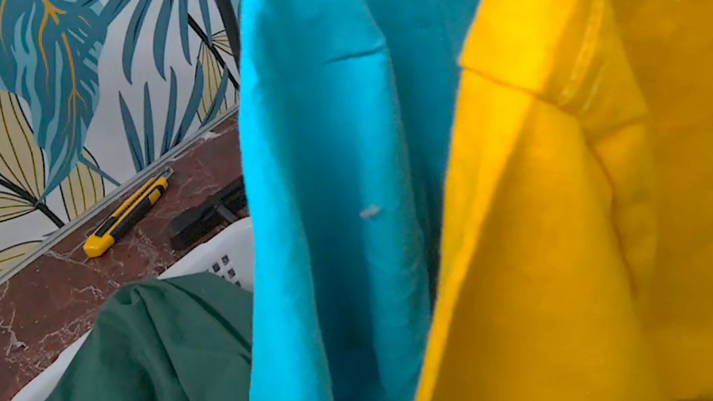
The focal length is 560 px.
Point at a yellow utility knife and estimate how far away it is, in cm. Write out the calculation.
Position in the image: (150, 191)
Endpoints: (86, 254), (172, 172)
Apparent size = √((172 − 86)² + (254 − 172)²) = 119 px
True size ≈ 15.0 cm
Distance from the camera = focal length × true size / apparent size = 560 × 15.0 / 119 = 70.6 cm
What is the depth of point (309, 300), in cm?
13.6
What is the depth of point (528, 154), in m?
0.112
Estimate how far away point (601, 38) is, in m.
0.108
